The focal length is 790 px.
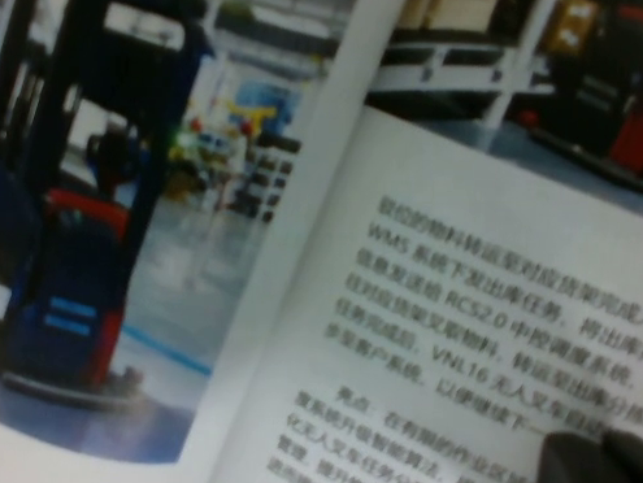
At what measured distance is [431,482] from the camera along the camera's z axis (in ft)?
0.398

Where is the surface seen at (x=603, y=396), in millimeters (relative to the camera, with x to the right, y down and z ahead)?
(40, 22, 114)

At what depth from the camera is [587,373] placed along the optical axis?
0.375ft

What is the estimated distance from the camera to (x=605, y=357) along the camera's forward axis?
0.113m

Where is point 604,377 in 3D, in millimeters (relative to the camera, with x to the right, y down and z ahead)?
(40, 19, 114)

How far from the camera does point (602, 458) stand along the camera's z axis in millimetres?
105

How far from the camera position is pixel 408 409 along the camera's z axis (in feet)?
0.397

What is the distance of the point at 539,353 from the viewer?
116mm

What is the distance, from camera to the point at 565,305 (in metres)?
0.114

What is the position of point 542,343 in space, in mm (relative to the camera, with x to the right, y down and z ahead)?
(32, 15, 115)

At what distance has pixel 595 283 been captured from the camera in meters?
0.113

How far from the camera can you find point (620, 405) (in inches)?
4.46
